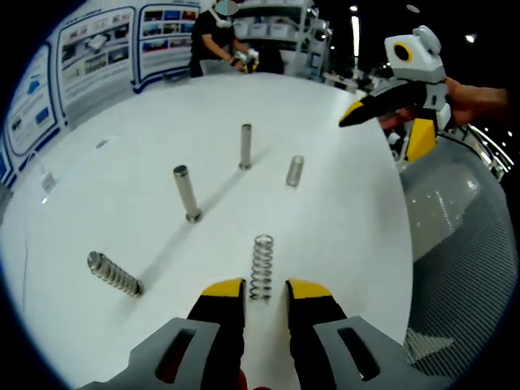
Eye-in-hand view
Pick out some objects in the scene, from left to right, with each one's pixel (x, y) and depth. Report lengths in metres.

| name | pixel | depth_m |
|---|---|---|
| metal pin | [180, 173] | 0.115 |
| metal pin | [246, 129] | 0.176 |
| metal coil spring | [260, 288] | 0.116 |
| metal pin | [294, 174] | 0.205 |

